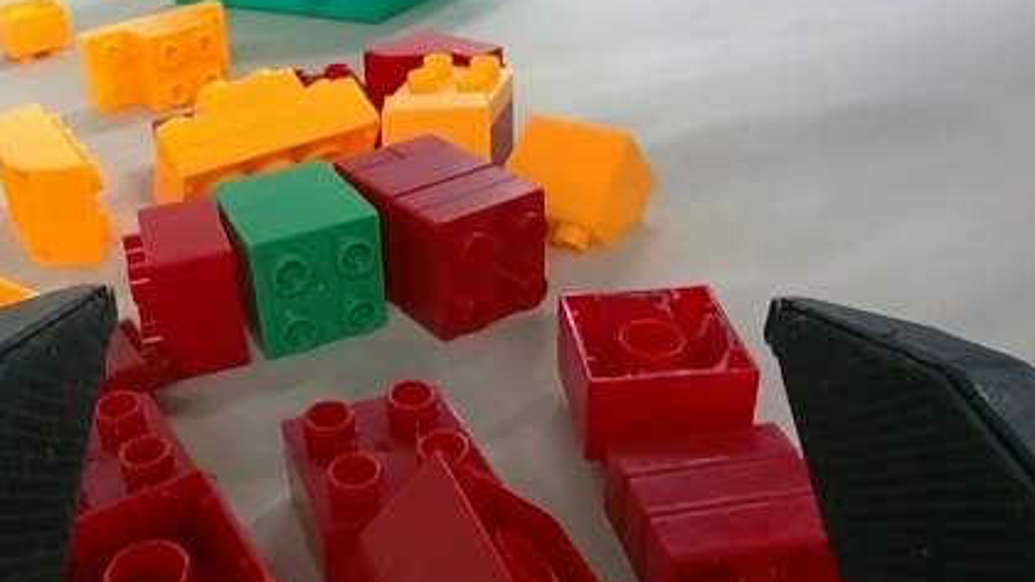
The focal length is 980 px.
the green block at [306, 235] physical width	0.029 meters
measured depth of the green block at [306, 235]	0.205 meters
